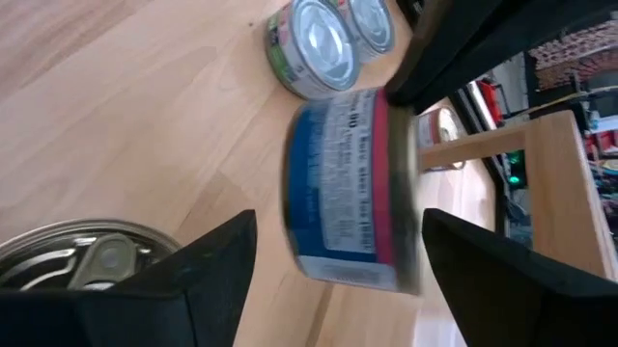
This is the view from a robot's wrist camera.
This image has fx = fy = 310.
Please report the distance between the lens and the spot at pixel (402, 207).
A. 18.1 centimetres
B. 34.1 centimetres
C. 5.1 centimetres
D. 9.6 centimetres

D.

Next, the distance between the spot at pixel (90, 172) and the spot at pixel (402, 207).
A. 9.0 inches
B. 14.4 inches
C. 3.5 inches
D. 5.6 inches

D.

